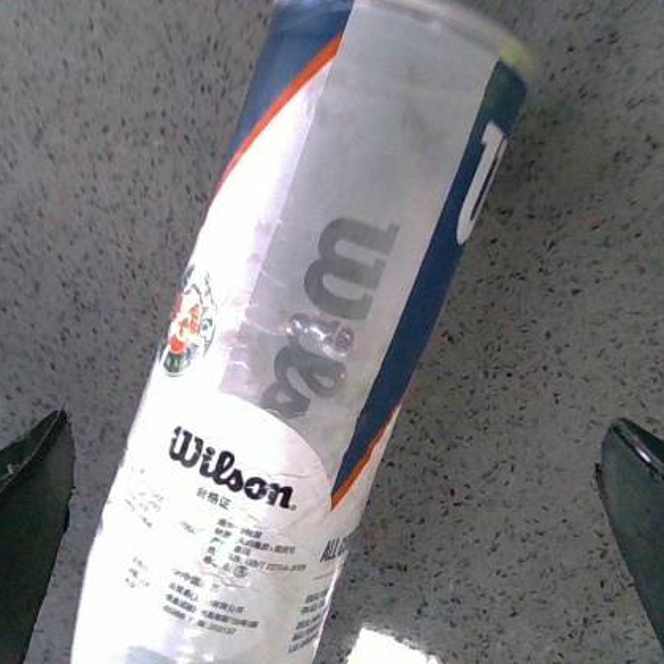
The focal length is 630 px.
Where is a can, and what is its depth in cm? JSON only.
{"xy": [387, 92], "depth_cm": 14.2}
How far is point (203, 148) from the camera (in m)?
0.235
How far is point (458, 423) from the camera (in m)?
0.210
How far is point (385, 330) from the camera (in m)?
0.153
